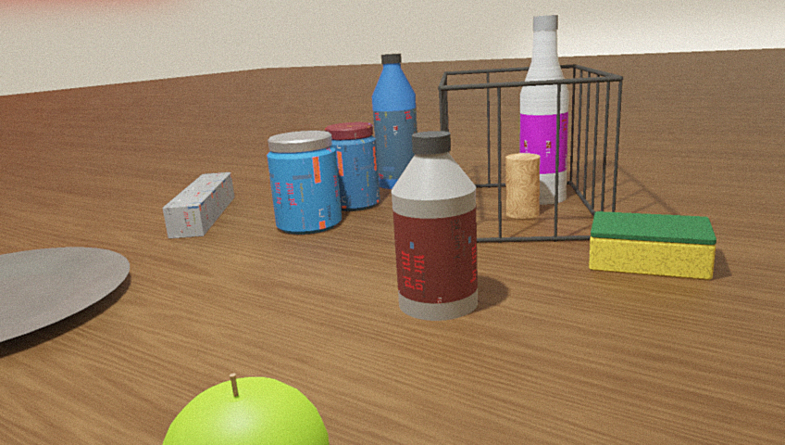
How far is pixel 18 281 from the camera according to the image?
591mm

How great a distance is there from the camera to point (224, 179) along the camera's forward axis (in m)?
0.831

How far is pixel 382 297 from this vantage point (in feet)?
1.673

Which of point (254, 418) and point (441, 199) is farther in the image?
point (441, 199)

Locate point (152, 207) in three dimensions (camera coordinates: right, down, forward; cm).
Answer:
(-35.8, -2.3, 86.2)

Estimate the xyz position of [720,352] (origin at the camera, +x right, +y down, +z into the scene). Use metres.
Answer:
(0.222, 0.088, 0.392)

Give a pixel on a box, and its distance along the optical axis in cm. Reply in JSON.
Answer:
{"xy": [198, 206], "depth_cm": 69.8}

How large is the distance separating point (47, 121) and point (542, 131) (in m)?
2.100

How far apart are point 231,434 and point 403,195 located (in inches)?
9.60

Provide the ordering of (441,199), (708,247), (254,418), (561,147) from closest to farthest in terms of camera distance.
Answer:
1. (254,418)
2. (441,199)
3. (708,247)
4. (561,147)

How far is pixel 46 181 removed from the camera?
1.099 metres

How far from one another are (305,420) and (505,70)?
64.2cm

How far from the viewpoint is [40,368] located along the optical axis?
0.428 m

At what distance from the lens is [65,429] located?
1.167 ft

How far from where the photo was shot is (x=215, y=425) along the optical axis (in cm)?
24.1

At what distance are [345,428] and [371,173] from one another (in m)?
0.464

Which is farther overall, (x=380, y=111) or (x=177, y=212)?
(x=380, y=111)

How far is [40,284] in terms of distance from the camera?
0.580 metres
